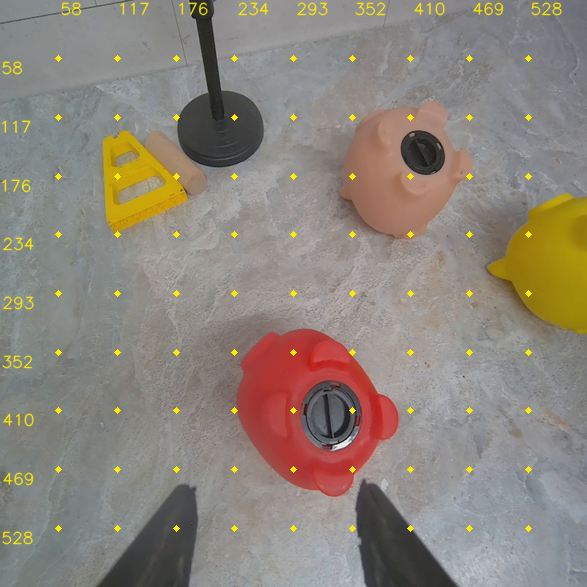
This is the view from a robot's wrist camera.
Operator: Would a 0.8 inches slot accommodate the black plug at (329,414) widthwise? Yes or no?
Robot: No.
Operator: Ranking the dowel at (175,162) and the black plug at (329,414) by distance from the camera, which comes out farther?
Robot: dowel
